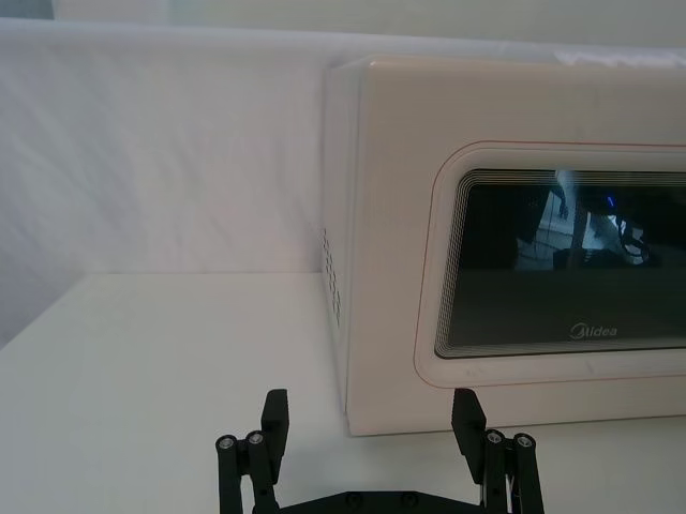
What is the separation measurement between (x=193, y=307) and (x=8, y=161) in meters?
0.275

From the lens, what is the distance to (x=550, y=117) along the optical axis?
0.218 meters

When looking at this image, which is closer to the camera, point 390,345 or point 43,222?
point 390,345

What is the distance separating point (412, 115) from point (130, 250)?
0.460 metres

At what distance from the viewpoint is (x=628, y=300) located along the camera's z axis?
283mm

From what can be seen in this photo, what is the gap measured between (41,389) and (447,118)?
36.8 centimetres

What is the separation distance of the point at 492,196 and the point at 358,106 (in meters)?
0.090

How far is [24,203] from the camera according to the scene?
0.506 metres

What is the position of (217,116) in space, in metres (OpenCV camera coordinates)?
(-0.151, -0.164, 0.492)

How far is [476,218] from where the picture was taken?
0.800 ft

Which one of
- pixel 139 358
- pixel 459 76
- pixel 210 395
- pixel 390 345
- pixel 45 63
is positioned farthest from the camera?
pixel 45 63

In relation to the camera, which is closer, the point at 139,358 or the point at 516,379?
the point at 516,379

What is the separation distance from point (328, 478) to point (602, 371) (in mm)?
206

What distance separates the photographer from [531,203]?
244mm

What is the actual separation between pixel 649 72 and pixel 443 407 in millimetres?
233

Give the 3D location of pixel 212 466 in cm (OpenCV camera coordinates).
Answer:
(-8.9, 13.8, 27.9)

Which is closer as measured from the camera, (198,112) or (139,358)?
(139,358)

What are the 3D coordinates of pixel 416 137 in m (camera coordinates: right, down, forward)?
(0.035, -0.061, 0.216)

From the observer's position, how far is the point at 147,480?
0.873 ft

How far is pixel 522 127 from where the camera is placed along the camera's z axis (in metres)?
0.219

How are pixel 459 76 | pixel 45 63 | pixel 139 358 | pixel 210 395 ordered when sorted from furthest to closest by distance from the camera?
pixel 45 63
pixel 139 358
pixel 210 395
pixel 459 76

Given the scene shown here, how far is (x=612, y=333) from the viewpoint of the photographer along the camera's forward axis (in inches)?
11.52

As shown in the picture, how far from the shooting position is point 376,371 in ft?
0.908
